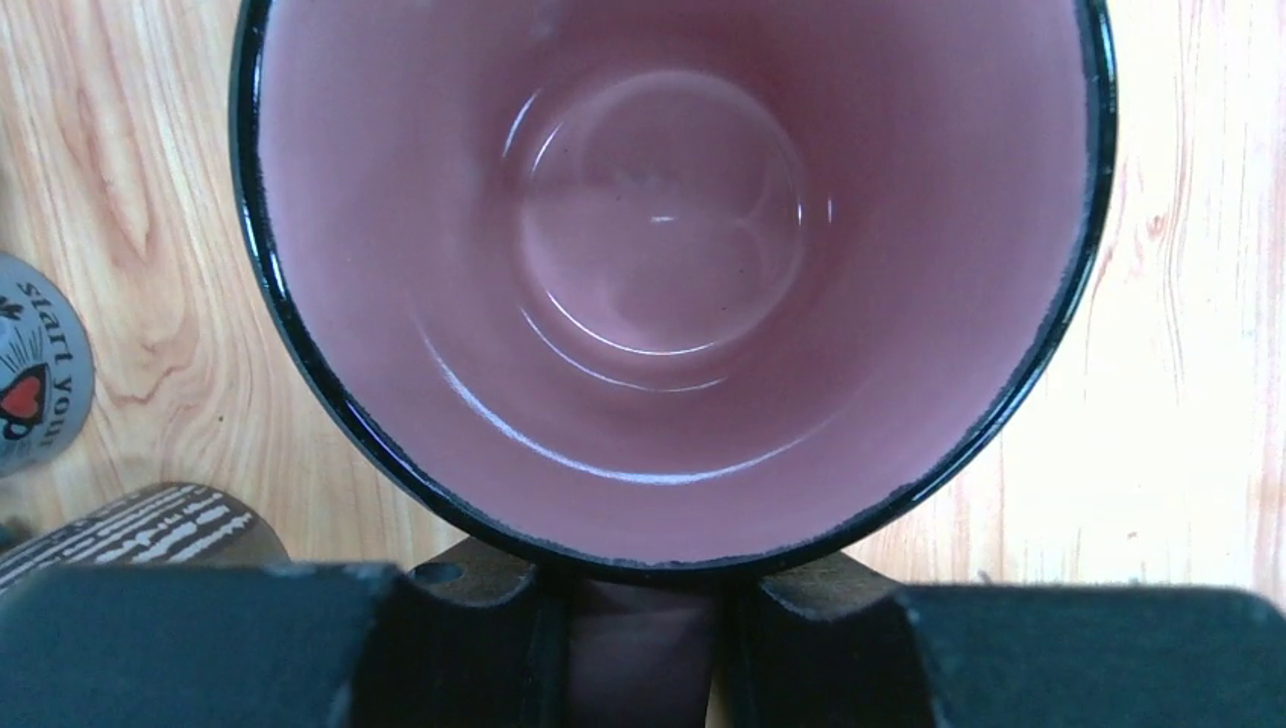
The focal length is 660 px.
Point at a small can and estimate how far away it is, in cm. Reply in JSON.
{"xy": [46, 357], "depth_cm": 18.0}
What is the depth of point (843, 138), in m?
0.12
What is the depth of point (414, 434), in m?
0.08
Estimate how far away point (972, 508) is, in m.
0.19
